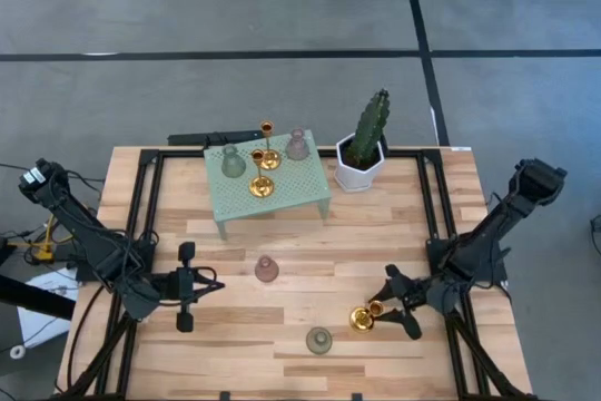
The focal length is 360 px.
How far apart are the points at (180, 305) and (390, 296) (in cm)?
52.4
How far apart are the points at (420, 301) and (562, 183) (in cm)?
39.0
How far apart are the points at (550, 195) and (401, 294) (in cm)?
37.3
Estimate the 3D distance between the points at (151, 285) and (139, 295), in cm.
7.5
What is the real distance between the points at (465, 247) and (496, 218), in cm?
9.3
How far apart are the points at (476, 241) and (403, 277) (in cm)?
18.0
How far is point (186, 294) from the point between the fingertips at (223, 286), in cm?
8.1
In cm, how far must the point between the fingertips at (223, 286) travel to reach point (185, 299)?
8.5
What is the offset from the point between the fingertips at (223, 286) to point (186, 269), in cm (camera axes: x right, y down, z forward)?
-7.4, -4.3, -2.1
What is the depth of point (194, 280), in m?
0.727
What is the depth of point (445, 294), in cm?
75.2
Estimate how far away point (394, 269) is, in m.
0.913
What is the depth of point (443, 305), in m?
0.753
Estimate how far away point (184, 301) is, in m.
0.716
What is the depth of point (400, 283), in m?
0.819
